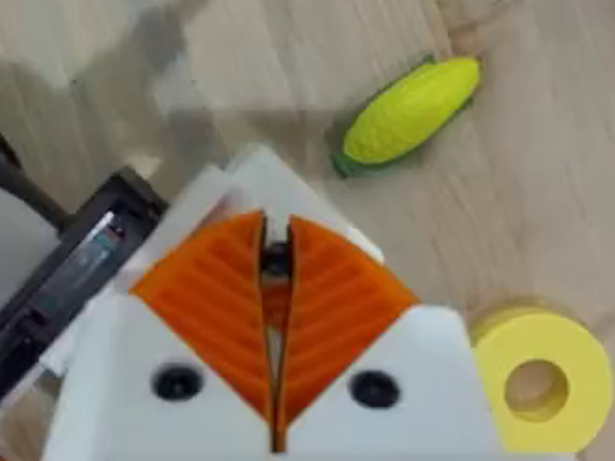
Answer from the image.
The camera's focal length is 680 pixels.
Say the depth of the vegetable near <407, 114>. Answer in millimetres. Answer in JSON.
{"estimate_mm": 343}

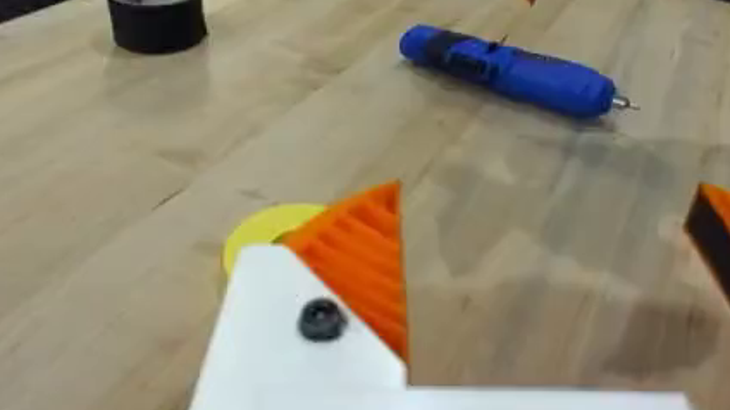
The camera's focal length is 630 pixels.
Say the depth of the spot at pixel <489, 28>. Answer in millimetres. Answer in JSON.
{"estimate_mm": 695}

